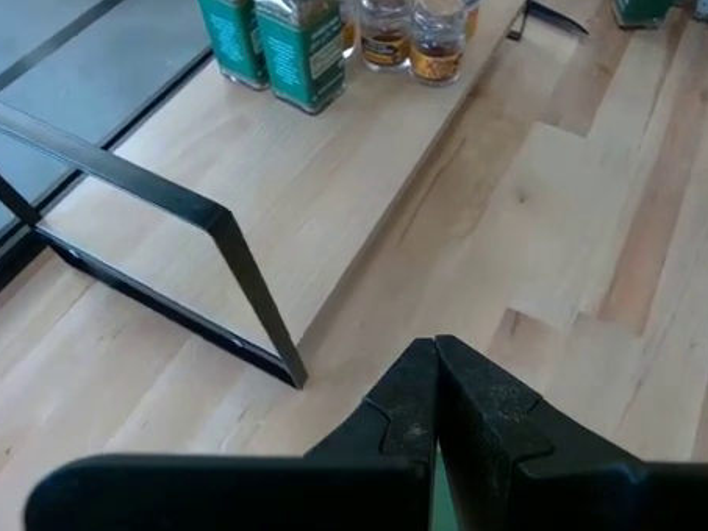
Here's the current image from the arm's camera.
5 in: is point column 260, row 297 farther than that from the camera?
yes
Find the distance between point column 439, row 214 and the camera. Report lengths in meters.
about 0.38 m
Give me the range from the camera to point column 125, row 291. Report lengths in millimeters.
about 356 mm
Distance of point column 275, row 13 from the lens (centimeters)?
about 32 cm
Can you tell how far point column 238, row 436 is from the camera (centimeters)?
about 30 cm
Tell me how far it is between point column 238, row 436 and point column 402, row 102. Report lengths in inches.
about 10 in
